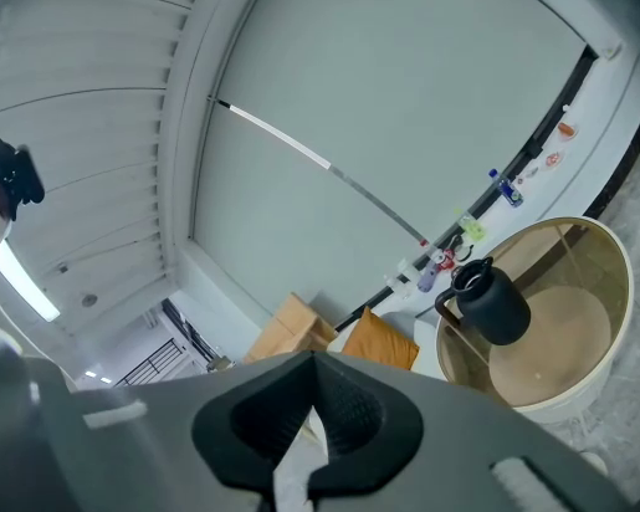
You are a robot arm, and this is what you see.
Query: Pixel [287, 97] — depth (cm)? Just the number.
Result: 101
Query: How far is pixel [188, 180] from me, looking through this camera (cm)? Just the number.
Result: 171
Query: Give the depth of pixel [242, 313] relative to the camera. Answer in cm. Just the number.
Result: 199
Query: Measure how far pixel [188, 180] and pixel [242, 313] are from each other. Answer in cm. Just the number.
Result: 161
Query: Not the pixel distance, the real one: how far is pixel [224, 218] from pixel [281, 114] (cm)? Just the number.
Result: 114
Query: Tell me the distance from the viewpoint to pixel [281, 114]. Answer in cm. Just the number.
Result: 109
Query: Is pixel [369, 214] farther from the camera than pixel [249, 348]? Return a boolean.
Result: false
